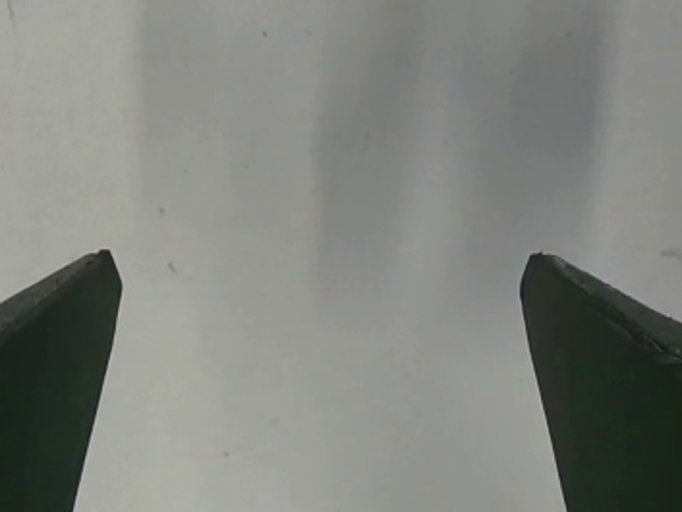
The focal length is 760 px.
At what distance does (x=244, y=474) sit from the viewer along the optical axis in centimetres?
28.2

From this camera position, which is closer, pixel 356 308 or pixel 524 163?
pixel 524 163

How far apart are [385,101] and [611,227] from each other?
0.08 metres

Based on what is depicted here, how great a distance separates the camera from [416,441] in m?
0.26

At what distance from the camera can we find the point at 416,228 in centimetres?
24.1

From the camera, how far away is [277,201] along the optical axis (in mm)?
251

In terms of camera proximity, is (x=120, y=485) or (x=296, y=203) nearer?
(x=296, y=203)

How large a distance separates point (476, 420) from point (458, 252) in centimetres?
5.7

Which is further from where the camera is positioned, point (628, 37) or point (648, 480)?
point (628, 37)

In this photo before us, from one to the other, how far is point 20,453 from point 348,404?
168mm

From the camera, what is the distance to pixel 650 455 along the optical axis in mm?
95

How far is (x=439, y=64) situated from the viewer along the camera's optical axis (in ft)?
0.74

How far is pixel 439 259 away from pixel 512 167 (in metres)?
0.04

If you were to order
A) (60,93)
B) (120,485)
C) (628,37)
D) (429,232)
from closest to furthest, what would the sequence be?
(628,37) < (429,232) < (60,93) < (120,485)

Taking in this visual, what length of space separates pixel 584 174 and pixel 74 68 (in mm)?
174

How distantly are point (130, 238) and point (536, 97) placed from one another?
0.482 feet

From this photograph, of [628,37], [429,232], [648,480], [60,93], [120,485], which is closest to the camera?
[648,480]

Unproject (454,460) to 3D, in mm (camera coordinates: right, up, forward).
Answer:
(38, -68, 259)

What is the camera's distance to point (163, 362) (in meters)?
0.28

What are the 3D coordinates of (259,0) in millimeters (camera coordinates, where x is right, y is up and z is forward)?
(-26, 81, 235)

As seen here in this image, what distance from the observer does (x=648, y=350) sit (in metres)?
0.10

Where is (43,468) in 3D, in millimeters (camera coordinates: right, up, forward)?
(-43, -31, 112)

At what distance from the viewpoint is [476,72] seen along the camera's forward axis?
0.734ft
